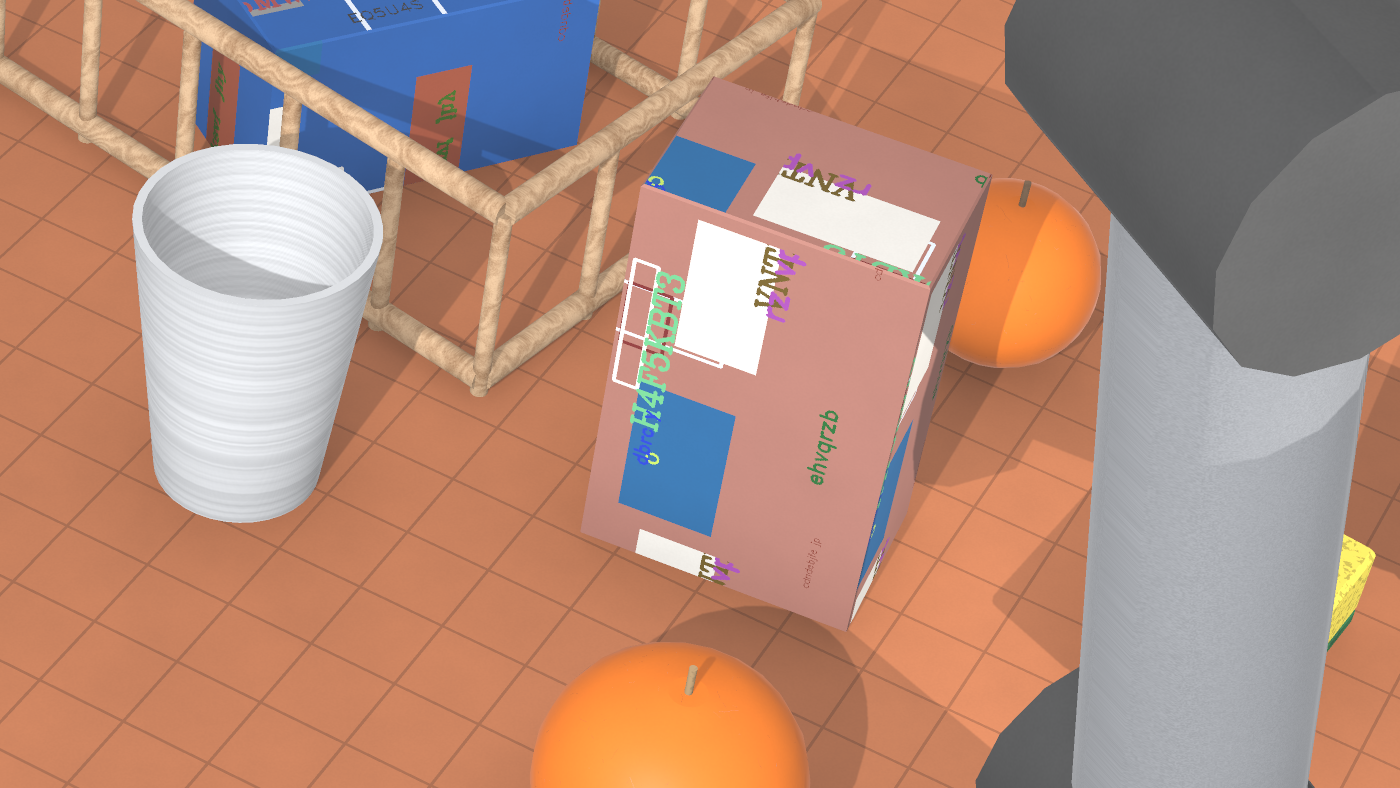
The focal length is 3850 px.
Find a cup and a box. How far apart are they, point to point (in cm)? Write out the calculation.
Cup: at (245, 356), depth ≈ 119.5 cm
Box: at (780, 349), depth ≈ 119.5 cm
Gap across the image ≈ 16.6 cm
Depth gap = 119.5 - 119.5 = 0.0 cm
Total distance = sqrt(gap across the image^2 + depth gap^2) = sqrt(16.6^2 + 0.0^2) = 16.6 cm
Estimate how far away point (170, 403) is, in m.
1.225
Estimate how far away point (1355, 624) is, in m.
1.298
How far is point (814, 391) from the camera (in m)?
1.200
